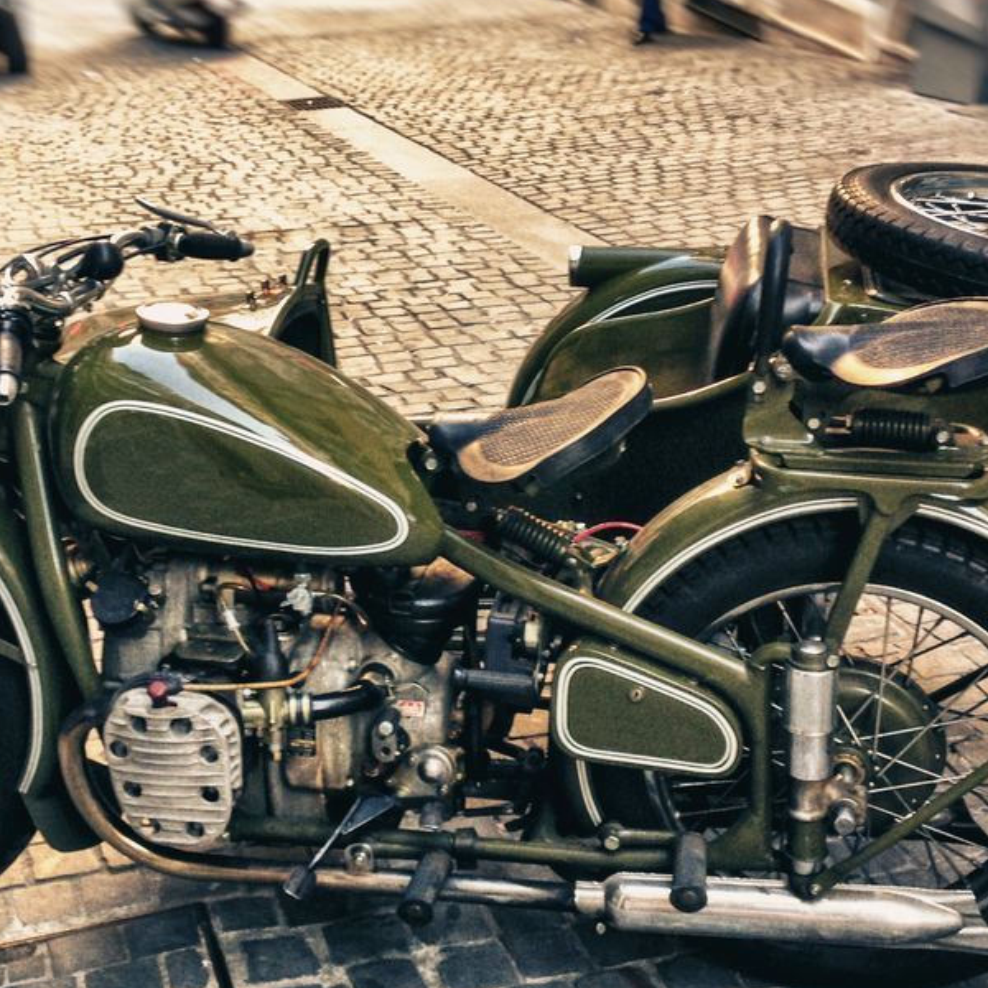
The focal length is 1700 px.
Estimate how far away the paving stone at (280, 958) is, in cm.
323.0
